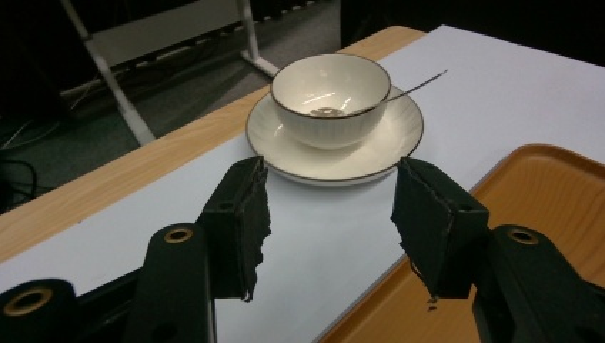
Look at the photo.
camera to the spot at (236, 259) distance pls
Use m.
approximately 0.076 meters

What's the length of the vector from the bowl at (330, 97) to the spot at (278, 72) in m?
approximately 0.064 meters

Which would the camera see as farther away: the bowl at (330, 97) or the spot at (297, 50)?
the spot at (297, 50)

Would you say the spot at (441, 182) or the spot at (371, 227) is farther from the camera?
the spot at (371, 227)

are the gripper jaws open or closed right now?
The gripper jaws are open.

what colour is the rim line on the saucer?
Dark brown or black

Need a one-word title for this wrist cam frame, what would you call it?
Tableware

